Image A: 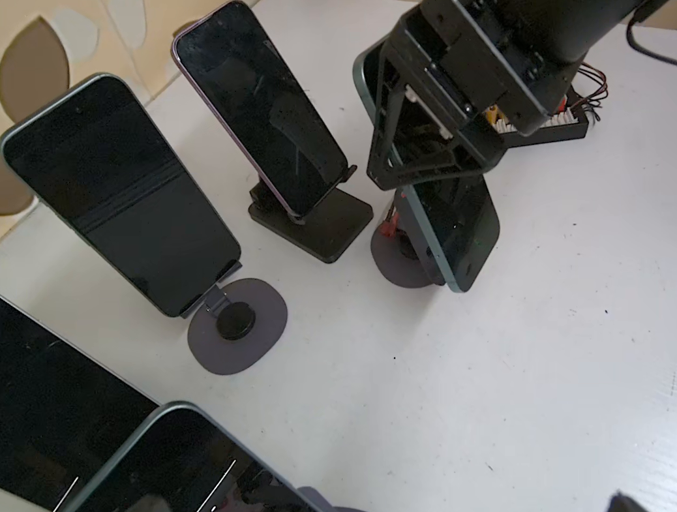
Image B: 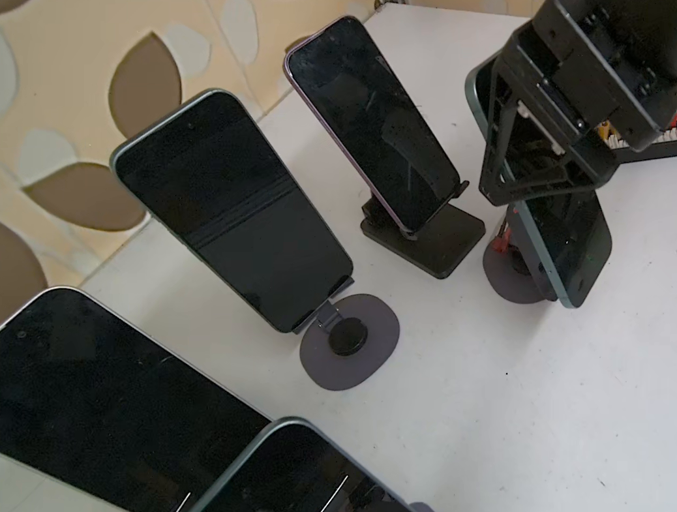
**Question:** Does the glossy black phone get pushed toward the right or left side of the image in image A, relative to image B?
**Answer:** Left.

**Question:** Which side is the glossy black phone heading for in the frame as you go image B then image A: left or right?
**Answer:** Left.

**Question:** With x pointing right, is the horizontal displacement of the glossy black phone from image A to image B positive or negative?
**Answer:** Positive.

